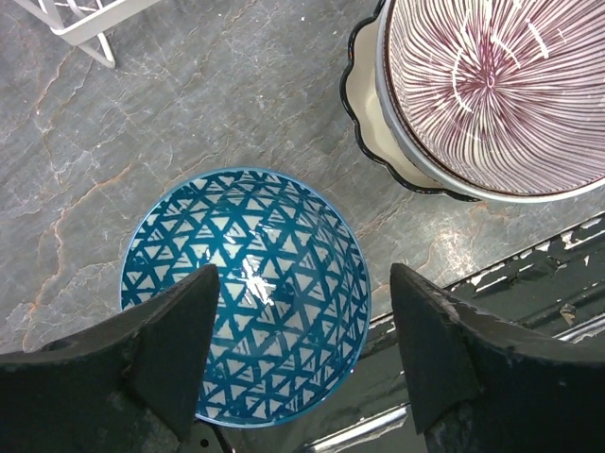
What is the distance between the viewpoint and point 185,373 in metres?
0.107

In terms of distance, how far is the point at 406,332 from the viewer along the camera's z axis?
123mm

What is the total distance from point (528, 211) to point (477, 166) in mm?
115

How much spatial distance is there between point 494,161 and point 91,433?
17.7 cm

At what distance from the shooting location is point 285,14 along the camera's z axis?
10.56 inches

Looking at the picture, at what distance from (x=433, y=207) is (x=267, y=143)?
0.127 metres

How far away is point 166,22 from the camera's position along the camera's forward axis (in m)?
0.277

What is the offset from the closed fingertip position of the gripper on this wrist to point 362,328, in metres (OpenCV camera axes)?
(0.026, 0.025, 0.009)

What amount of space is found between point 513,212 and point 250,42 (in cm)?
22.4

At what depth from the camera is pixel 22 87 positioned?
28.9cm

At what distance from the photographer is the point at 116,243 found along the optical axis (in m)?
0.280

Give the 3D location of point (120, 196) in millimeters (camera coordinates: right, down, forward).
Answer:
(-143, -22, 280)

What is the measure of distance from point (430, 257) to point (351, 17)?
0.593ft

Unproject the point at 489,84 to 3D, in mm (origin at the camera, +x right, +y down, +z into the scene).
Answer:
(89, -69, 179)

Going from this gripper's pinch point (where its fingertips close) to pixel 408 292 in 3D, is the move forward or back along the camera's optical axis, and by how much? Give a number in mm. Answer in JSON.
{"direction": "back", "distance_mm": 31}

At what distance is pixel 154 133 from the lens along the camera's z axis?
0.911 feet

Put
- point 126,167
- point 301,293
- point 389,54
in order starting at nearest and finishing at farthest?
point 389,54 < point 301,293 < point 126,167

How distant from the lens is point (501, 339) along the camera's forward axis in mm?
76

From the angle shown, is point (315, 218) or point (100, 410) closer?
point (100, 410)

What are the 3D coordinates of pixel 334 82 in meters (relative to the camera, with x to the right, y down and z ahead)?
(0.019, -0.103, 0.264)

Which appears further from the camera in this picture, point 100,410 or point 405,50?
point 405,50

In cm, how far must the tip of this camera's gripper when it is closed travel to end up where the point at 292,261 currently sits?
5.7

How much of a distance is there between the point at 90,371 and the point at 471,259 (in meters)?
0.244

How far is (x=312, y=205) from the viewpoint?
0.562 ft

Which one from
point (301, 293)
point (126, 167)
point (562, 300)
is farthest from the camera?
point (126, 167)

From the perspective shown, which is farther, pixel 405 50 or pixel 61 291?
pixel 61 291

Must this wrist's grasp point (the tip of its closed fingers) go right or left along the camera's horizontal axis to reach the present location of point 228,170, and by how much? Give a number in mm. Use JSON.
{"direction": "left", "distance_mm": 33}
